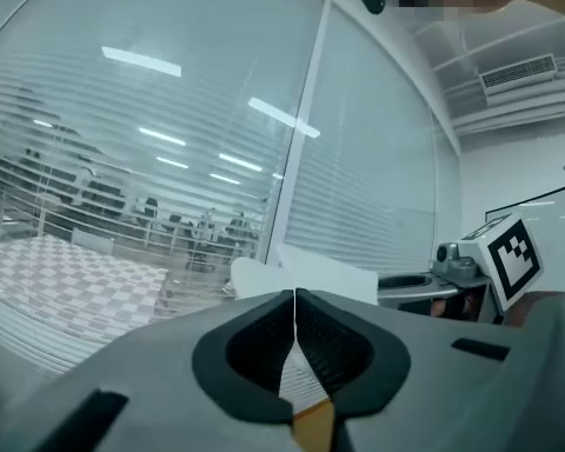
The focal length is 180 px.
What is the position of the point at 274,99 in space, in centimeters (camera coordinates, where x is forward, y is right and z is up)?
(39.8, -2.2, 33.2)

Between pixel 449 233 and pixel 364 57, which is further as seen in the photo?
pixel 449 233

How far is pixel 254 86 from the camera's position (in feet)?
1.213

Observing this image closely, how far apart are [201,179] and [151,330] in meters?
0.327

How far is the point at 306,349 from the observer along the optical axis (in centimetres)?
9.1

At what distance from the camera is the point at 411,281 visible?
0.177 m

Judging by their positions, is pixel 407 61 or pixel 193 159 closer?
pixel 193 159

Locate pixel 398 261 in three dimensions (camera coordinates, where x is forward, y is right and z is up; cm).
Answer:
(71.8, 51.8, -17.4)

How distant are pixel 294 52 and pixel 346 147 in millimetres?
364

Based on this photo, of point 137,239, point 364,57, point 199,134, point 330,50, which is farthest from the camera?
point 364,57

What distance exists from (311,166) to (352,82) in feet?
1.480

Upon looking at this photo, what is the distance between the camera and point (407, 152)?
29.18 inches

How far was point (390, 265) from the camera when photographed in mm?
685

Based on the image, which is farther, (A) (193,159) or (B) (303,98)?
(B) (303,98)

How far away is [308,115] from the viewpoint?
1.496 ft

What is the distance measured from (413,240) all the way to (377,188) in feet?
1.360

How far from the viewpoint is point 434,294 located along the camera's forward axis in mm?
118

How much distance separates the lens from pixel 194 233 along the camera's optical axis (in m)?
0.346

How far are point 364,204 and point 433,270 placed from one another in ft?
1.460

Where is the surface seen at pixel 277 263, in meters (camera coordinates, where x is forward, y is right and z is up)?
(0.409, -0.012, -0.086)

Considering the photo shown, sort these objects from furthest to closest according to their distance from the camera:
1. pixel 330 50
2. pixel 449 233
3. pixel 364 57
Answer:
pixel 449 233
pixel 364 57
pixel 330 50

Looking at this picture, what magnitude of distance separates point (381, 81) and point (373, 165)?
1.683ft

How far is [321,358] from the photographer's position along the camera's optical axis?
0.265ft
